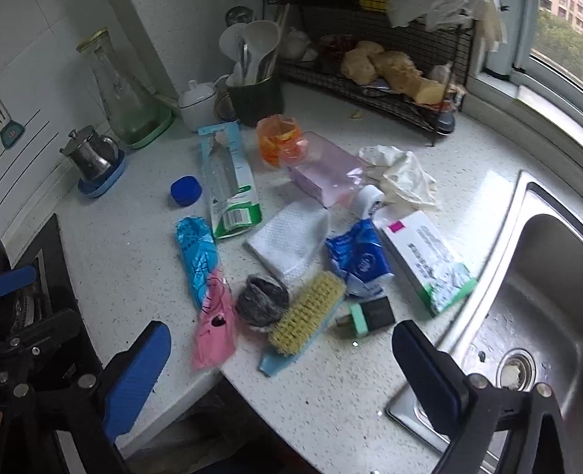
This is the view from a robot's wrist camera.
Please compute the straight-line distance between the spot at pixel (101, 344) and the spot at pixel (190, 140). Give it in cm.

37.5 cm.

Along the viewing direction, how far away is the spot at pixel (190, 140) in cm?

45.6 cm.

Depth to the spot at pixel (101, 344), please. Give it in cm.

27.6 cm.

Work out how far the spot at pixel (345, 359) is from the camera's viewpoint. Give it in cm.

23.3 cm.

Estimate the real-world distance between the spot at pixel (325, 105) and the spot at pixel (233, 242). Give it in cm.

30.0 cm.

